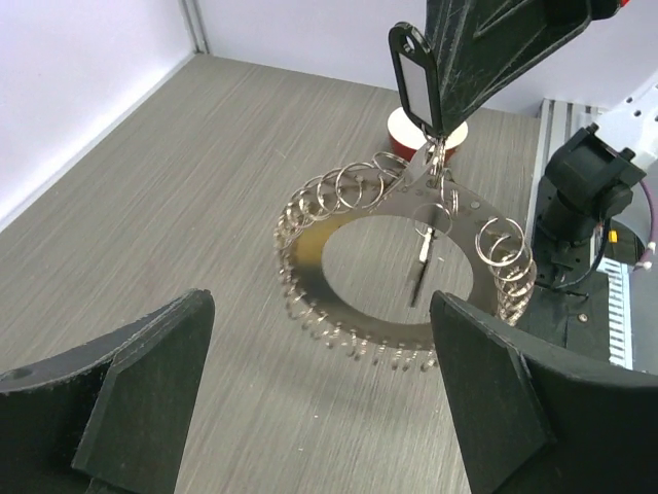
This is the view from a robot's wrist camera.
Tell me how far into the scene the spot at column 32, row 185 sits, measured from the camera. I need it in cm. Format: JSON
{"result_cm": 62.8}

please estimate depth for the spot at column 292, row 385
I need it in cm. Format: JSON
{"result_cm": 43.2}

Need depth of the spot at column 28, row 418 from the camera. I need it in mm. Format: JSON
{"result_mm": 57}

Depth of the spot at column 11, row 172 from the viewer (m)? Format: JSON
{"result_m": 0.599}

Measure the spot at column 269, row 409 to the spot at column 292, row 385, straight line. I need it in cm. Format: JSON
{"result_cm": 3.3}

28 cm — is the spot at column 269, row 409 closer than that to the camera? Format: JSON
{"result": false}

